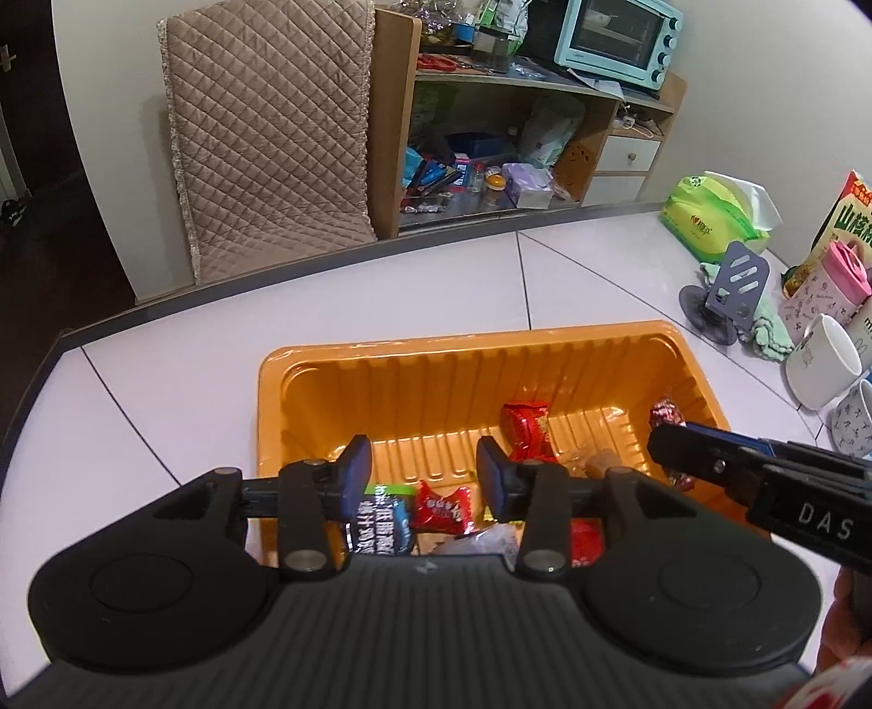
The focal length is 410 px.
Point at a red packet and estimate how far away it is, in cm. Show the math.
Location: (527, 430)
Opposite edges: (504, 438), (548, 430)
Apparent size = √((548 - 504)² + (438 - 430)²) = 45 px
Physical size ≈ 2.8 cm
Distance = focal length · physical size / apparent size = 410 · 2.8 / 45 = 25.5 cm
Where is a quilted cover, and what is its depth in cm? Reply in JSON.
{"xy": [267, 126], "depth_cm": 70.6}
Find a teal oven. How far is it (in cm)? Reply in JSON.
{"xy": [616, 38], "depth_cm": 77.1}
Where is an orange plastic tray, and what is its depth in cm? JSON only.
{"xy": [545, 349], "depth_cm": 23.1}
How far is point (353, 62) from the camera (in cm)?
67.6
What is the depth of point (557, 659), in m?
0.038
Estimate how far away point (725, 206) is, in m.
0.395
